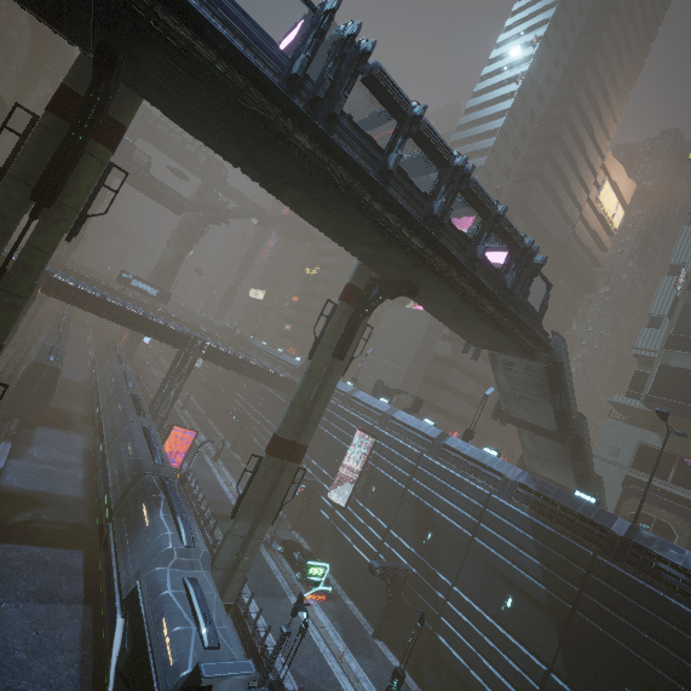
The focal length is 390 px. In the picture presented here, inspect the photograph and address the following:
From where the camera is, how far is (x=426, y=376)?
168 ft

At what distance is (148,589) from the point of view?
16800 millimetres

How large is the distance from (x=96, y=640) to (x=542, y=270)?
222 feet

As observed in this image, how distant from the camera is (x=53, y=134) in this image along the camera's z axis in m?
13.0

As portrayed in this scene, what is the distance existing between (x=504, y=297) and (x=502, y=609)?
17270 millimetres

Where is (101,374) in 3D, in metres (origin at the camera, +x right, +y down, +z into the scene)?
(-28.90, 3.40, 45.37)

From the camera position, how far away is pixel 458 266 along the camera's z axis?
670 inches

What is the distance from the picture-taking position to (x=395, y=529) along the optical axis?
28842 mm

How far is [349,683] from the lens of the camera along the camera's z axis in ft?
68.9

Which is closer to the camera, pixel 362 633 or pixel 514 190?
pixel 362 633

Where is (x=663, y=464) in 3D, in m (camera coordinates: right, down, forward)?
(27.99, 10.40, 34.78)

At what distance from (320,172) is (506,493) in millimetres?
21766

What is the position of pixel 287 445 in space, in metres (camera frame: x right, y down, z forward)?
(-3.08, 5.31, 20.61)

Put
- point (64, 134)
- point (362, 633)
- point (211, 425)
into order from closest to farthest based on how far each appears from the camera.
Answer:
point (64, 134), point (362, 633), point (211, 425)

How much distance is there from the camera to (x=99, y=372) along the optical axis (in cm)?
4679

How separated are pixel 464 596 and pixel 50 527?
2500 centimetres

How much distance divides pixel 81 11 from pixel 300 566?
103ft

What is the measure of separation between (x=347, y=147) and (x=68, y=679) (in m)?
23.0

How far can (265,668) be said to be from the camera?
55.2 ft

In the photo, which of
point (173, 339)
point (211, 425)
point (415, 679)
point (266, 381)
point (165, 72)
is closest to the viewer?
point (165, 72)

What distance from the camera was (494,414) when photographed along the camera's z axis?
1196 inches

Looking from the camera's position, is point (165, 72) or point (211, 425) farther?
point (211, 425)

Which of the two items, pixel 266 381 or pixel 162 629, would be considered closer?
pixel 162 629
